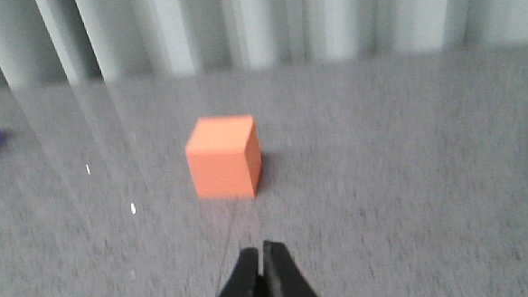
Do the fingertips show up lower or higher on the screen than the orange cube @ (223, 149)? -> lower
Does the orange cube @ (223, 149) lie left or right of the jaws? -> left
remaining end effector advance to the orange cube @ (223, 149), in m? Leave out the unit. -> 0.304
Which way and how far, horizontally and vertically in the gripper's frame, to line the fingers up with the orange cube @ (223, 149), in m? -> left: 0.036 and down: 0.072
